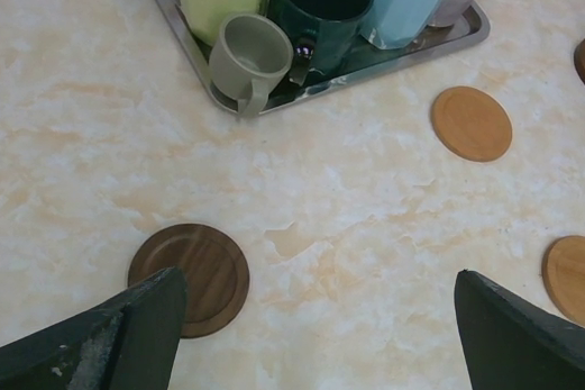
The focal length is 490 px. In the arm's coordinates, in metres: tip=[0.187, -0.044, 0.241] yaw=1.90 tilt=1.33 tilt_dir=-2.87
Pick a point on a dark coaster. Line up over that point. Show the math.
Dark coaster: pixel (191, 247)
Going straight down, the gripper lands at: (244, 384)
Gap right in the picture ≈ -0.048 m
Gap up in the picture ≈ 0.100 m
Picture right, in the arm's axes = (cos(yaw), sin(yaw)) = (cos(1.90), sin(1.90)) = (-0.323, 0.946)
Picture up, in the arm's axes = (-sin(yaw), cos(yaw)) = (-0.946, -0.323)
Move = gap right × picture right + gap up × picture up = -0.048 × (-0.323, 0.946) + 0.100 × (-0.946, -0.323) = (-0.079, -0.078) m
Goal = tip + move = (0.187, -0.044) + (-0.079, -0.078) = (0.108, -0.122) m
Length of the move = √((-0.079)² + (-0.078)²) = 0.111 m
Lined up already (within 0.02 m)? 0.111 ≥ 0.02, so no
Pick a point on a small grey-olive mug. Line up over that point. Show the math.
Small grey-olive mug: pixel (247, 46)
Going straight down, the gripper lands at: (244, 384)
Gap right in the picture ≈ -0.021 m
Gap up in the picture ≈ 0.280 m
Picture right, in the arm's axes = (cos(yaw), sin(yaw)) = (cos(1.90), sin(1.90)) = (-0.323, 0.946)
Picture up, in the arm's axes = (-sin(yaw), cos(yaw)) = (-0.946, -0.323)
Move = gap right × picture right + gap up × picture up = -0.021 × (-0.323, 0.946) + 0.280 × (-0.946, -0.323) = (-0.258, -0.110) m
Goal = tip + move = (0.187, -0.044) + (-0.258, -0.110) = (-0.071, -0.154) m
Length of the move = √((-0.258)² + (-0.110)²) = 0.280 m
Lined up already (within 0.02 m)? 0.280 ≥ 0.02, so no
